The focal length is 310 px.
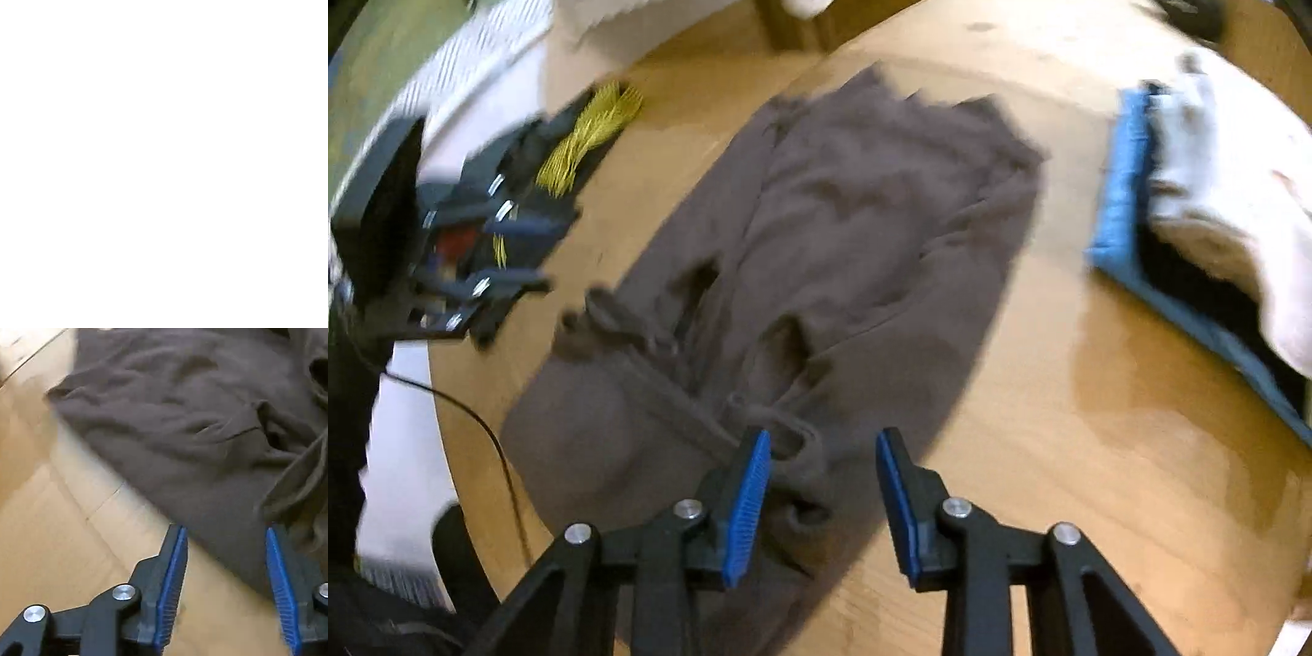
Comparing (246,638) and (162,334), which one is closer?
(246,638)

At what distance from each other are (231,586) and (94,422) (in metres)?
0.171

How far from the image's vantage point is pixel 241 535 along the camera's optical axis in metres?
0.184

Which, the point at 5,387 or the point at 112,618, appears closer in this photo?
the point at 112,618

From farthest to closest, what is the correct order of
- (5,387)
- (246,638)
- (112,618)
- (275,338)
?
(5,387), (275,338), (246,638), (112,618)

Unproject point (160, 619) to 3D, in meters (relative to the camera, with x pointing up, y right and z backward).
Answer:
(-0.034, -0.002, -0.076)

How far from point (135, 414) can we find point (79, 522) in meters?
0.098

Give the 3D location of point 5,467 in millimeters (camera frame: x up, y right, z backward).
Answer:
(20, -171, -296)

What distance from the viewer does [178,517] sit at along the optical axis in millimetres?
206

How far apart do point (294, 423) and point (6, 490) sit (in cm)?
27.2

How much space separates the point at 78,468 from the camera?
10.30 inches

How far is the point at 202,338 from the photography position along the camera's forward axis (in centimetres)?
25.9

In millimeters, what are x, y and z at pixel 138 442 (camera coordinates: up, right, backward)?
(37, -20, -231)

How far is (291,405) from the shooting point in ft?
0.671

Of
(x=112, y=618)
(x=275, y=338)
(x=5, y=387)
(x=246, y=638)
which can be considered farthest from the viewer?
(x=5, y=387)

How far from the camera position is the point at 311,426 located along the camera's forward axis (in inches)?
7.55

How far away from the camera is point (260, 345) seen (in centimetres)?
23.8

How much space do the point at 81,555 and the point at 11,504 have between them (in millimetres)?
102

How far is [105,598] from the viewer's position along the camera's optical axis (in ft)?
0.265

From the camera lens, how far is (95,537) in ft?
0.763

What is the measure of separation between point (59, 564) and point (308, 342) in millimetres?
268

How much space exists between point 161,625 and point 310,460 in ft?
0.463
